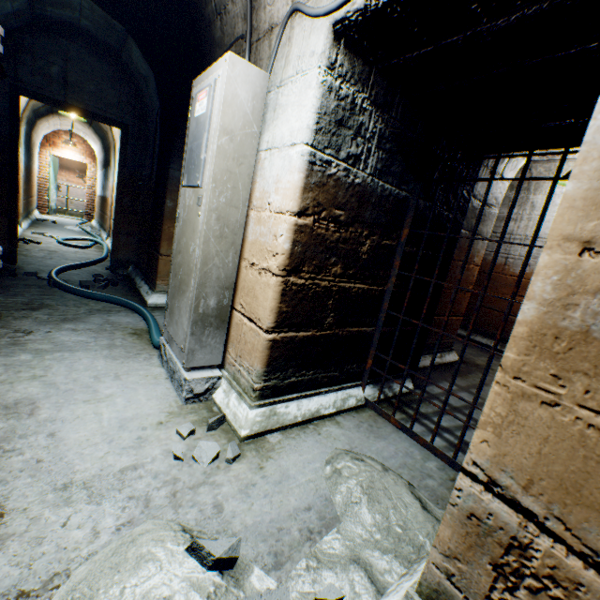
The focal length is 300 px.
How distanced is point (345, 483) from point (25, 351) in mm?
2295

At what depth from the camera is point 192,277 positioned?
1789 mm

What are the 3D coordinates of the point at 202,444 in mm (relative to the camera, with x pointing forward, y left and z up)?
(1528, 499, -738)

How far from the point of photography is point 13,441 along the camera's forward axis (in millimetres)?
1369

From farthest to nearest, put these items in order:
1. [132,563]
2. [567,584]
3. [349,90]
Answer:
[349,90], [132,563], [567,584]

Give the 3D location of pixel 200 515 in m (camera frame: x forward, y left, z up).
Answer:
(1.21, 0.40, -0.87)

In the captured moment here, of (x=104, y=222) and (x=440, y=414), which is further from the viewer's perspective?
(x=104, y=222)

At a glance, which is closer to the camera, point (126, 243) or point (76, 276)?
point (76, 276)

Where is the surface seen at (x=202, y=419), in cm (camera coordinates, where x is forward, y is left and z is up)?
(179, 58, -71)

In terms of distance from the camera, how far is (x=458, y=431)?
227cm

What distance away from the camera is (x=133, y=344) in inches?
99.7

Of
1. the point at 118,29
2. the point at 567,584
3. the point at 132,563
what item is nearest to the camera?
the point at 567,584

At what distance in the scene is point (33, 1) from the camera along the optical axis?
124 inches

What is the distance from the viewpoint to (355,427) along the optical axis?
2.04 meters

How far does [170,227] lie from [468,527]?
3.68 m

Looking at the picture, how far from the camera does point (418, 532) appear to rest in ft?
4.19

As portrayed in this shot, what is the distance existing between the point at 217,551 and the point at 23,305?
311cm

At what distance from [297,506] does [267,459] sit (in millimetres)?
298

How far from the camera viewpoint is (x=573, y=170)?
2.25ft

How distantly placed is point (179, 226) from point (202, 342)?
81 cm

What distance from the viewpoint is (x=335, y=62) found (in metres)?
1.45

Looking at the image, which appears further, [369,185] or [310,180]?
[369,185]

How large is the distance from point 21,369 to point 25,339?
0.49m
